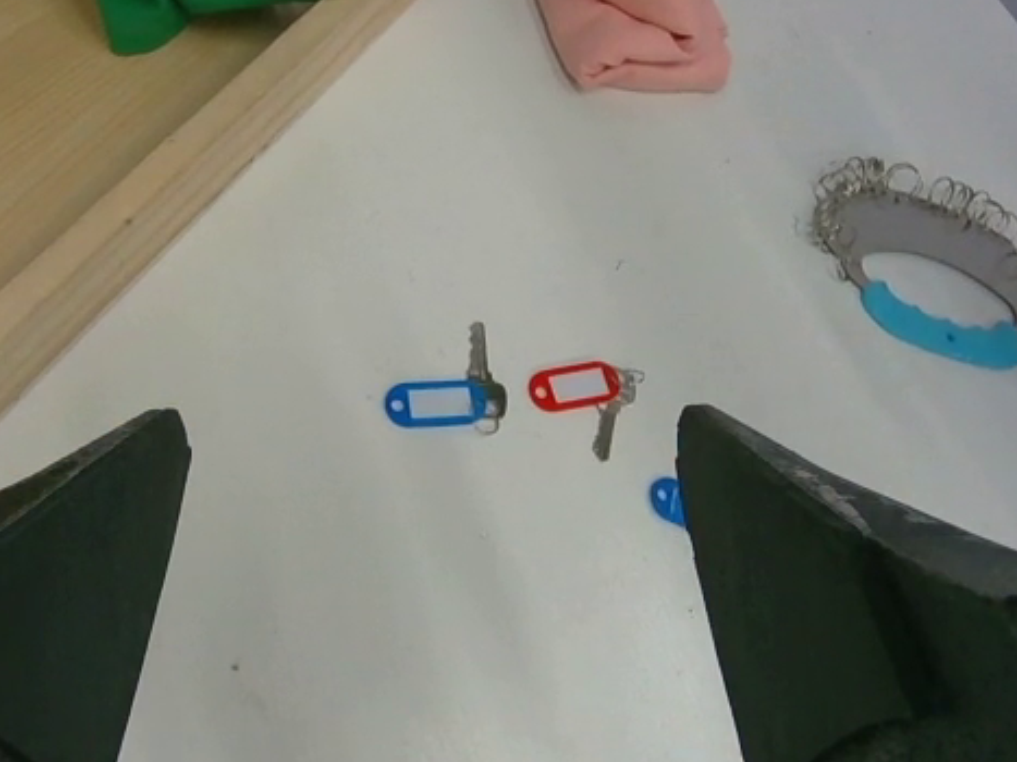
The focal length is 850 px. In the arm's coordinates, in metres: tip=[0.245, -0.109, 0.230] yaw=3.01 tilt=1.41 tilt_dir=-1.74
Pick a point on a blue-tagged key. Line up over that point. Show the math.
Blue-tagged key: pixel (443, 401)
Where the gripper would land: (289, 634)
Error right in the picture ≈ 0.063 m
Error up in the picture ≈ 0.106 m
Picture right, in the arm's axes = (cos(yaw), sin(yaw)) = (cos(3.01), sin(3.01)) = (-0.991, 0.131)
Picture up, in the arm's axes = (-sin(yaw), cos(yaw)) = (-0.131, -0.991)
Move = error right × picture right + error up × picture up = 0.063 × (-0.991, 0.131) + 0.106 × (-0.131, -0.991) = (-0.076, -0.097) m
Goal = tip + move = (0.245, -0.109) + (-0.076, -0.097) = (0.169, -0.206) m
Length of the move = √((-0.076)² + (-0.097)²) = 0.123 m
Lined up already (within 0.02 m)? 0.123 ≥ 0.02, so no
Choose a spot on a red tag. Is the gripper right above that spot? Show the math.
Red tag: pixel (589, 384)
Where the gripper would land: (289, 634)
Error right in the picture ≈ 0.138 m
Error up in the picture ≈ 0.123 m
Picture right, in the arm's axes = (cos(yaw), sin(yaw)) = (cos(3.01), sin(3.01)) = (-0.991, 0.131)
Picture up, in the arm's axes = (-sin(yaw), cos(yaw)) = (-0.131, -0.991)
Move = error right × picture right + error up × picture up = 0.138 × (-0.991, 0.131) + 0.123 × (-0.131, -0.991) = (-0.153, -0.104) m
Goal = tip + move = (0.245, -0.109) + (-0.153, -0.104) = (0.092, -0.213) m
Length of the move = √((-0.153)² + (-0.104)²) = 0.185 m
Lined up (within 0.02 m)? 0.185 ≥ 0.02, so no
